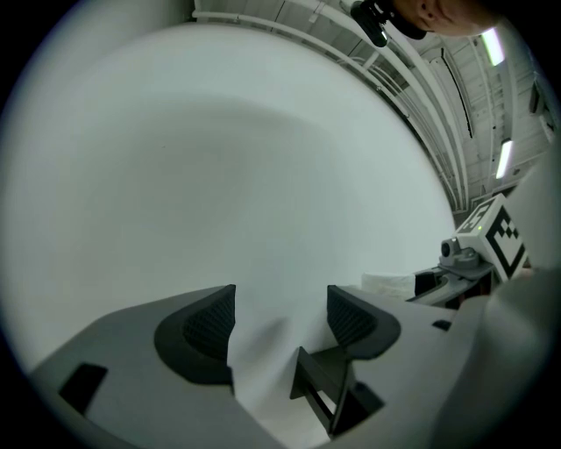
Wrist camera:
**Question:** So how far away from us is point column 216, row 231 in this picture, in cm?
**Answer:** It's 11.1 cm away.

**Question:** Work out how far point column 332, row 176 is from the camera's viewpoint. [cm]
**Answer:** Looks like 17.8 cm.

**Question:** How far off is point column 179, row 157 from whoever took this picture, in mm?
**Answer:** Approximately 107 mm.

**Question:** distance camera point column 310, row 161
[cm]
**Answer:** 16.8 cm, roughly.

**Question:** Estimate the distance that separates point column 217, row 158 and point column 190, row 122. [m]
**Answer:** Around 0.068 m.

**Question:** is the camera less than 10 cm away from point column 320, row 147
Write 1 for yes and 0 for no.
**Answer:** 0

